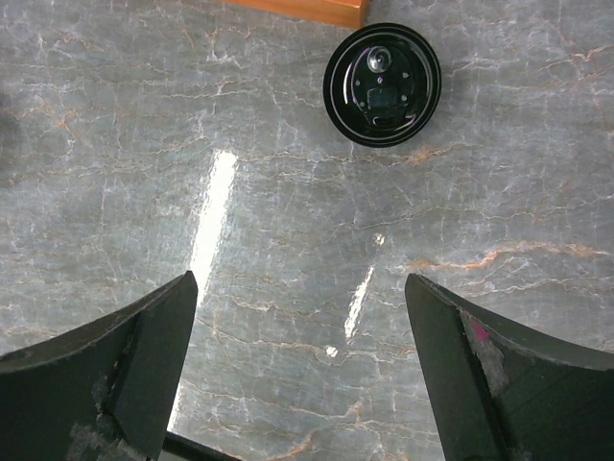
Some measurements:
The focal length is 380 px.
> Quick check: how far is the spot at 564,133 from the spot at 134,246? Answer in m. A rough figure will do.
I get 0.42 m.
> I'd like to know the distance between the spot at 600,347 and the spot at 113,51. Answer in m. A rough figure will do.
They're about 0.54 m apart.
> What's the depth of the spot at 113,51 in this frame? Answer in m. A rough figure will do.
About 0.36 m.
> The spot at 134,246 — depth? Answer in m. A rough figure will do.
It's about 0.39 m away.
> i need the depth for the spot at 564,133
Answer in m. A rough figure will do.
0.32 m or so.
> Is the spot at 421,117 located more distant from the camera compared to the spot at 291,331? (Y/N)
N.
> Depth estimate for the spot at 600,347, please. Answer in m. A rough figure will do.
0.34 m, roughly.
